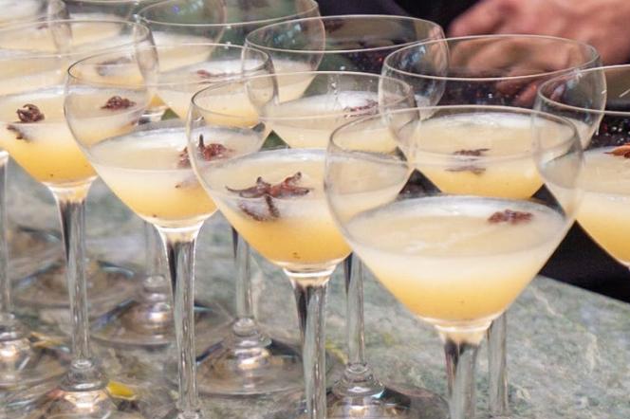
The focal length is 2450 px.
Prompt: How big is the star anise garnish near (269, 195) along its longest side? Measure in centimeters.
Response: Around 2.6 cm

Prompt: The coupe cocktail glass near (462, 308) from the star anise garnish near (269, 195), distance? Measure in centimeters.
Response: Around 9.1 cm

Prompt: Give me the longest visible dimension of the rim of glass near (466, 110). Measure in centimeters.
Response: Around 7.7 cm

